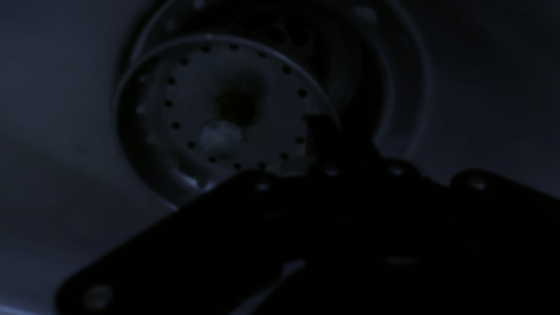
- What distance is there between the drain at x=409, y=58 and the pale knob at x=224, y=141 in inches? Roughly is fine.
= 3
